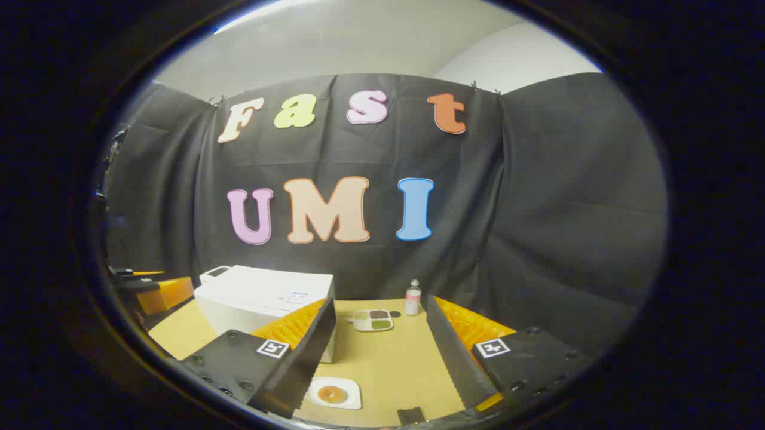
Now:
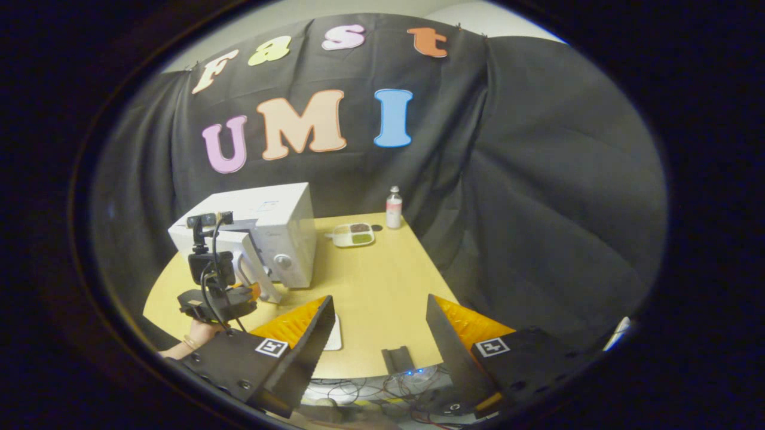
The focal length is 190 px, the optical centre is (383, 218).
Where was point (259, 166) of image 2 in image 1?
[283, 244]
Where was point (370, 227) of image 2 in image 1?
[389, 313]
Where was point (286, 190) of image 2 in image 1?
[313, 282]
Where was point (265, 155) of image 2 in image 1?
[290, 237]
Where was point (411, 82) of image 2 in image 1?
[432, 167]
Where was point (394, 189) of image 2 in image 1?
[414, 282]
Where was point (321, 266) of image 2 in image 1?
[342, 346]
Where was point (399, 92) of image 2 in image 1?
[421, 182]
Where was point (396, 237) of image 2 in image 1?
[413, 323]
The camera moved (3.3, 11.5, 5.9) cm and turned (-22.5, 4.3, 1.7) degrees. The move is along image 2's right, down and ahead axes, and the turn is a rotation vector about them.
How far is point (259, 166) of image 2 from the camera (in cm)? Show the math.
In image 1: (283, 244)
Lens distortion: too large to triangulate
Estimated depth ≈ 68.7 cm
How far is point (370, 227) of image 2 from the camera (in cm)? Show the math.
In image 1: (389, 313)
Lens distortion: too large to triangulate
Estimated depth ≈ 80.2 cm
